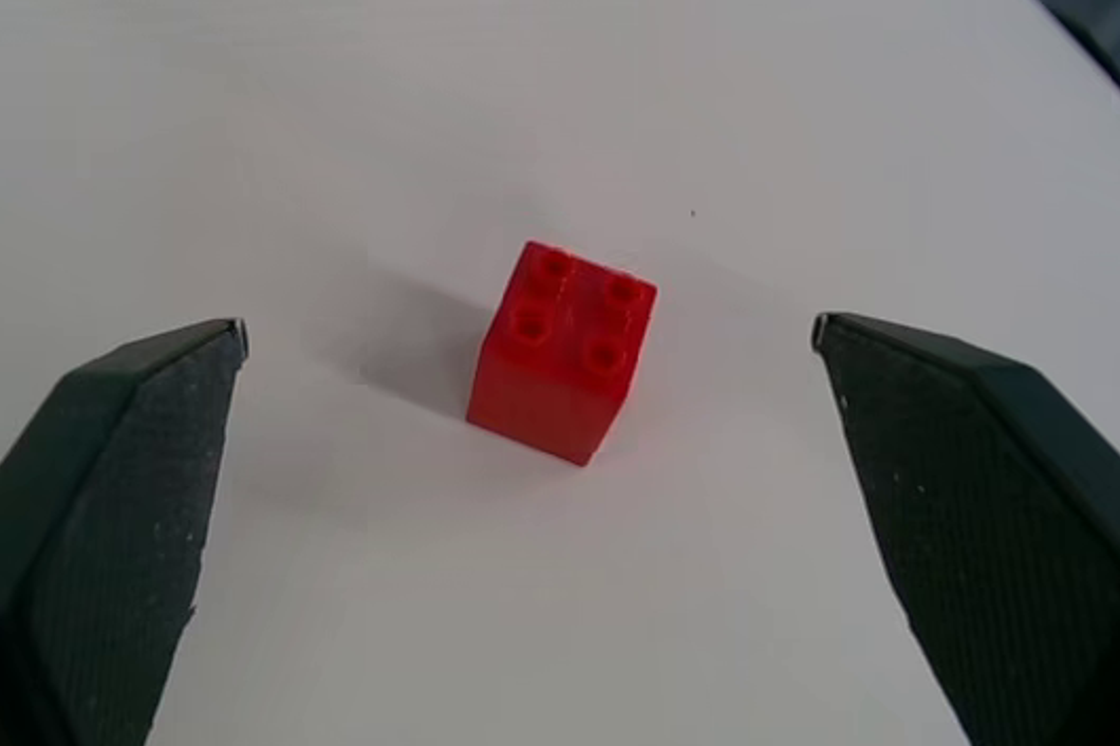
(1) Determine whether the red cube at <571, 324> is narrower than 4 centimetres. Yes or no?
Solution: Yes
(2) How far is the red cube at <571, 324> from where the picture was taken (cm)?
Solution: 16.8
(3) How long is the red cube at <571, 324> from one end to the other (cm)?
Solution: 4.2
